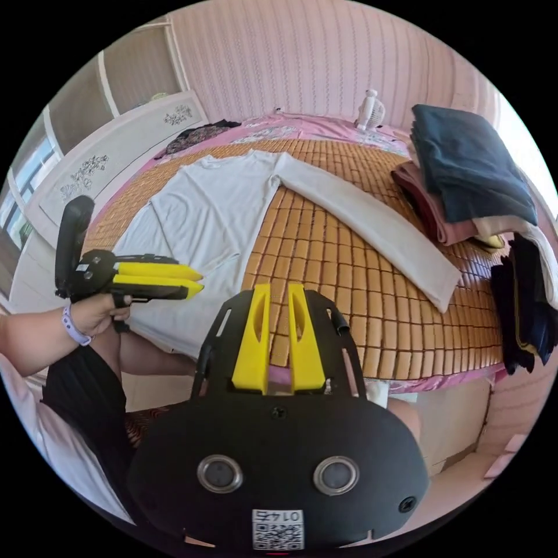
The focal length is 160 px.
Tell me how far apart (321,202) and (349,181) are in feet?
0.50

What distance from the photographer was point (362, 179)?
1.145 feet

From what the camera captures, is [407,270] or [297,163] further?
[297,163]

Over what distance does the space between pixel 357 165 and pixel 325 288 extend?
445mm

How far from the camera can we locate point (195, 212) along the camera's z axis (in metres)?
0.33

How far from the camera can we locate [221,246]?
272 millimetres

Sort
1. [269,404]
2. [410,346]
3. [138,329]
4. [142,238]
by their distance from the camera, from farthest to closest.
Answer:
[142,238] > [138,329] > [410,346] > [269,404]

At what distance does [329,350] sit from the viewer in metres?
0.07

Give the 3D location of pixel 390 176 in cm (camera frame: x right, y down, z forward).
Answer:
(33.9, -32.6, 35.9)

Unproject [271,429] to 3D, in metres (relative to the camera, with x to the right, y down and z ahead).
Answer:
(-0.002, 0.045, 0.039)

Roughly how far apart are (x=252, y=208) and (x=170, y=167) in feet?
2.36

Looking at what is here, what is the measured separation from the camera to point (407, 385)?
14.9 cm

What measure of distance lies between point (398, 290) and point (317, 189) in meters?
0.27

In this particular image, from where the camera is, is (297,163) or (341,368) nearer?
(341,368)

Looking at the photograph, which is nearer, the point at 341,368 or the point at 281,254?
the point at 341,368

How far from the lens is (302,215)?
29.0 cm

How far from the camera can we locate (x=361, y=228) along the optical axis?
0.26 meters

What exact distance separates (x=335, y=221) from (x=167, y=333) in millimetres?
345

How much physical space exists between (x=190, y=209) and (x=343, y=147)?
23.76 inches

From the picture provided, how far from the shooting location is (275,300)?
0.722 feet

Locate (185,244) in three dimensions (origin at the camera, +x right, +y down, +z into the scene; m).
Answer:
(-0.185, -0.077, 0.285)

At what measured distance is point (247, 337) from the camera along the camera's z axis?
7.6 centimetres

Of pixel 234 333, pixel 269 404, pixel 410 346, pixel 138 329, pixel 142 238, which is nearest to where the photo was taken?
pixel 269 404
